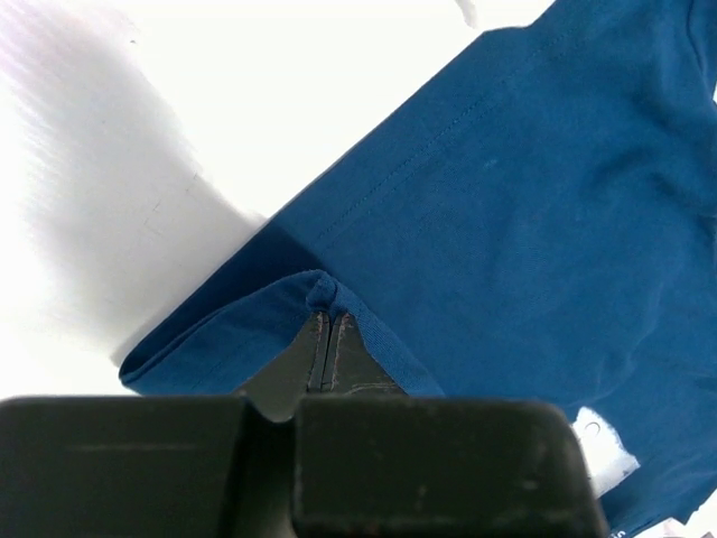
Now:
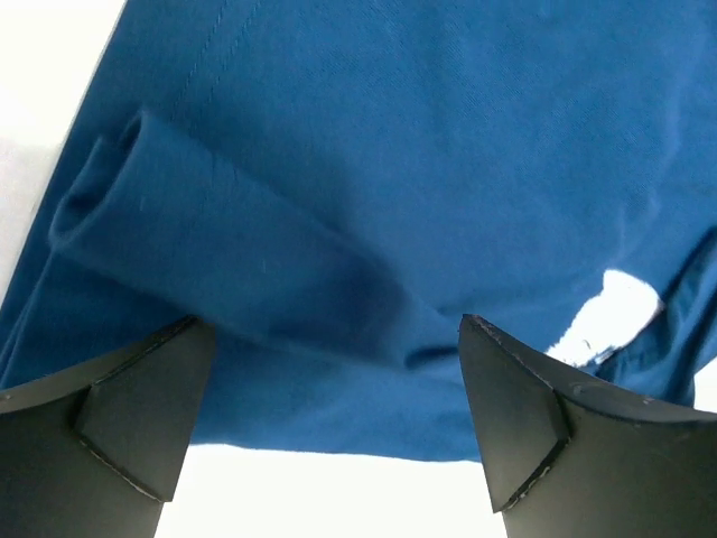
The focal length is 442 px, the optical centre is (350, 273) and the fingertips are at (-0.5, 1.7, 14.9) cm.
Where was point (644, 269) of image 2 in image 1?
[614, 416]
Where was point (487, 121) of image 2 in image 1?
[523, 274]
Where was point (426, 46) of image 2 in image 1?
[499, 218]
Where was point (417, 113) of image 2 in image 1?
[480, 255]
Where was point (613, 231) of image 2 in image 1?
[592, 375]
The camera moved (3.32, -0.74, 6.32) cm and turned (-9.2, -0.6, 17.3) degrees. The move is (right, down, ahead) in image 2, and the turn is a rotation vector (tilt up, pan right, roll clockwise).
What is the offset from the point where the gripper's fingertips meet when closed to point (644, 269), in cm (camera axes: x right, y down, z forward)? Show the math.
Match in image 1: (614, 416)
Lens distortion: small, but the point shifts too little to triangulate reliably
Estimated depth ≈ 28.4 cm
Right of the camera ≈ 19.2 cm
Down from the camera ≈ -0.2 cm
Offset = (right, down, depth) - fingertips = (19.2, -0.2, 28.4) - (-0.5, 1.7, 14.9) = (19.7, -1.9, 13.5) cm
Between the fingers? no
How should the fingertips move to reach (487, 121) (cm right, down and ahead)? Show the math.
Match in image 1: (523, 274)
Lens distortion: small
With the camera's turn undone = (523, 274) rotated by (9.2, 0.6, -17.3) degrees = (514, 149)
Parallax in y = 149 - 121 = 28 px
Pixels from centre = 149 - 273 = -124 px
Depth = (focal length · move down - pixels from centre · move ahead) / parallax = (442 · (-0.74) - (-124) · 6.32) / 28 = (-327.08 - (-783.68)) / 28 = 456.6 / 28 = 16.3 cm
Right of the camera = (x - centre x) · depth / focal length = (487 - 350) · 16.3 / 442 = 5.1 cm
Down from the camera = (y - centre y) · depth / focal length = (121 - 273) · 16.3 / 442 = -5.6 cm
Offset = (right, down, depth) - fingertips = (5.1, -5.6, 16.3) - (-0.5, 1.7, 14.9) = (5.6, -7.3, 1.4) cm
Between the fingers? no
